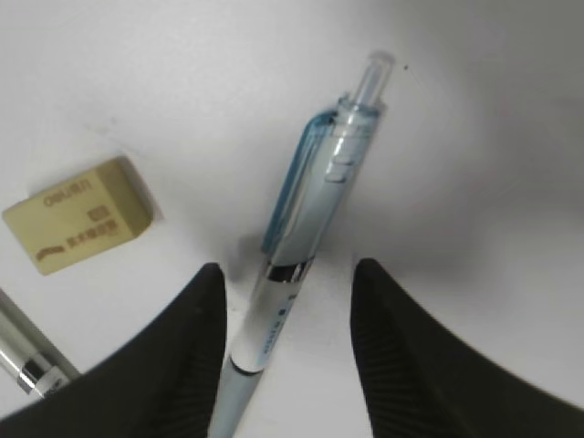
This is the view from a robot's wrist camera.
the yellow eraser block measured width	20 mm
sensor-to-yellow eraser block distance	113 mm
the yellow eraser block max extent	32 mm
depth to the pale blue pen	107 mm
